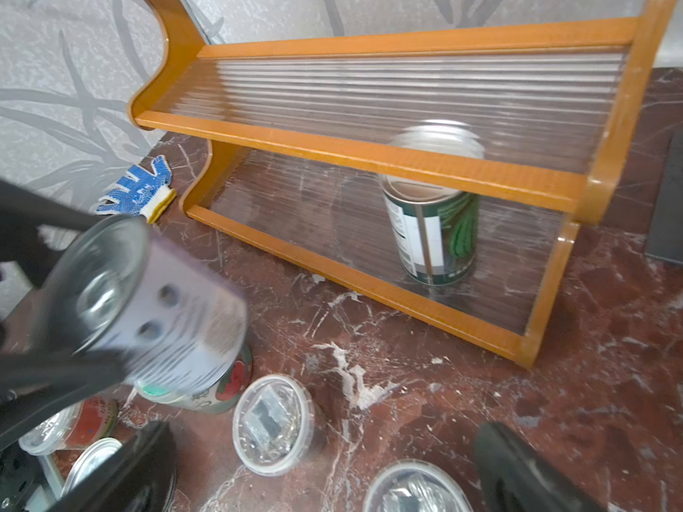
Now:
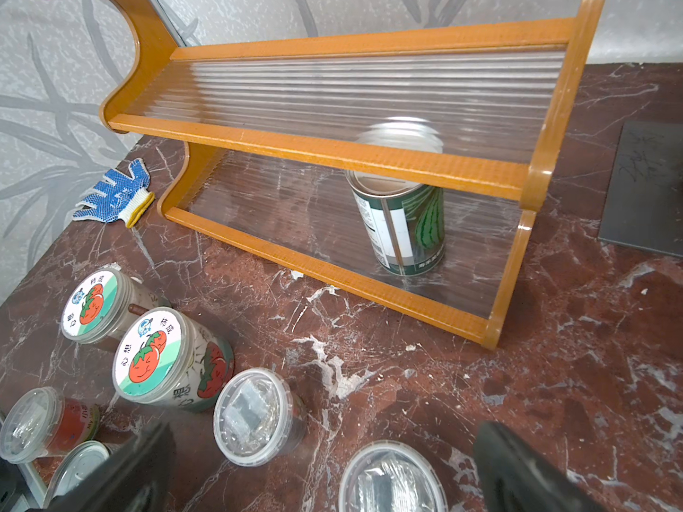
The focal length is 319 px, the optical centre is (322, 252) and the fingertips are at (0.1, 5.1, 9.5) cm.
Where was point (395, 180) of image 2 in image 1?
[431, 186]
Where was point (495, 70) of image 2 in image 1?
[539, 72]
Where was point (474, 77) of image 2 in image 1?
[517, 79]
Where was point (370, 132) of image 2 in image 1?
[404, 134]
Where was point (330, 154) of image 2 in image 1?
[363, 157]
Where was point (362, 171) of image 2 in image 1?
[396, 175]
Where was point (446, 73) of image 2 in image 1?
[480, 75]
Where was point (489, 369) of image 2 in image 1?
[522, 389]
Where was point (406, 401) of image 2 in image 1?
[431, 417]
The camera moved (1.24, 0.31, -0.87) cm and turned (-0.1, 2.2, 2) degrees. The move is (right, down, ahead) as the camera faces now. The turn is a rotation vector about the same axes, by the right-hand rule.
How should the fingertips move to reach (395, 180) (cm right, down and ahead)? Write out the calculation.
Same point in image 1: (431, 186)
Lens distortion: small
With the camera's turn undone = (431, 186) rotated by (0.1, -2.2, -2) degrees = (415, 183)
Disparity in x = 415 - 395 = 20 px
Pixels from centre = 415 - 322 = 93 px
Depth = (focal length * move right - pixels from centre * move ahead) / disparity = (319 * 1.24 - 93 * (-0.87)) / 20 = (395.56 - (-80.91)) / 20 = 476.47 / 20 = 23.8 cm
Right of the camera ≈ 5.4 cm
Down from the camera ≈ -5.0 cm
From the fingertips = (right, down, depth) - fingertips = (5.4, -5.0, 23.8) - (0.1, 5.1, 9.5) = (5.3, -10.1, 14.3) cm
Between the fingers? no
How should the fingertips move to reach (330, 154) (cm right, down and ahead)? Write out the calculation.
Same point in image 1: (363, 157)
Lens distortion: small
With the camera's turn undone = (363, 157) rotated by (0.1, -2.2, -2) degrees = (347, 156)
Disparity in x = 347 - 330 = 17 px
Pixels from centre = 347 - 322 = 25 px
Depth = (focal length * move right - pixels from centre * move ahead) / disparity = (319 * 1.24 - 25 * (-0.87)) / 17 = (395.56 - (-21.75)) / 17 = 417.31 / 17 = 24.5 cm
Right of the camera ≈ 0.6 cm
Down from the camera ≈ -7.0 cm
From the fingertips = (right, down, depth) - fingertips = (0.6, -7.0, 24.5) - (0.1, 5.1, 9.5) = (0.5, -12.1, 15.0) cm
Between the fingers? no
